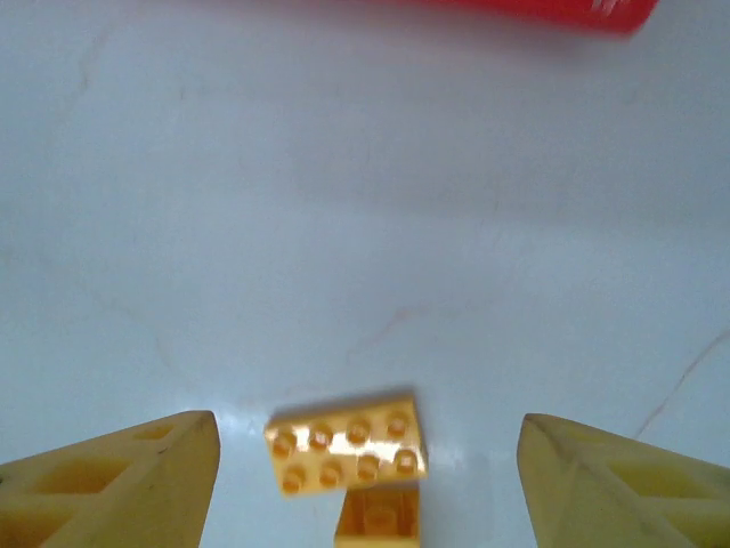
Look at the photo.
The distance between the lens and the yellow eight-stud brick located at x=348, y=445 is 7.1 inches.
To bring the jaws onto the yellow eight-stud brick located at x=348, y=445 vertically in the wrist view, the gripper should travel 2.8 inches down.
